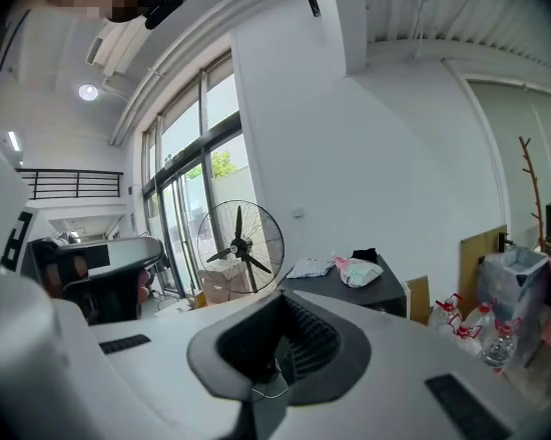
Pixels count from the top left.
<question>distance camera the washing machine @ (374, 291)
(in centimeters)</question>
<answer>54.1 centimeters</answer>
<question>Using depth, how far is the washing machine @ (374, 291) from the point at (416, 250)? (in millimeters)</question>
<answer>1033 millimeters</answer>
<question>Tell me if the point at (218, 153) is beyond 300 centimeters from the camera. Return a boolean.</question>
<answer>false</answer>
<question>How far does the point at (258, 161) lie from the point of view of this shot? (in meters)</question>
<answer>1.661 meters</answer>
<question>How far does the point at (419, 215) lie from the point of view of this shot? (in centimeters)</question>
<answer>104.7 centimeters</answer>
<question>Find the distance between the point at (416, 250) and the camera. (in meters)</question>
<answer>1.075 meters</answer>
